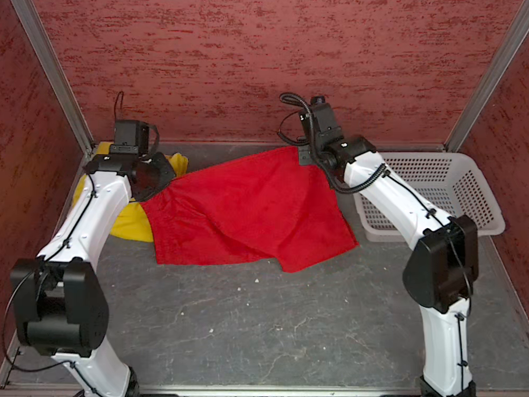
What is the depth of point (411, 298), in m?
0.596
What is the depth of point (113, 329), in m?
0.862
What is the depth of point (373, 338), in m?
0.860
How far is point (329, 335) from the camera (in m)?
0.863
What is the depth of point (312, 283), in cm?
94.4
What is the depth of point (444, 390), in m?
0.639
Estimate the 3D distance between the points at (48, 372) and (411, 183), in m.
0.816
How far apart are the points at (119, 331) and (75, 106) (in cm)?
67.3
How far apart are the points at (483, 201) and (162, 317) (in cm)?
86.2
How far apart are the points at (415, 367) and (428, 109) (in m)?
0.740
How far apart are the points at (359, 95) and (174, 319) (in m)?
0.791
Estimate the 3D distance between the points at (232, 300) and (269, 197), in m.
0.261
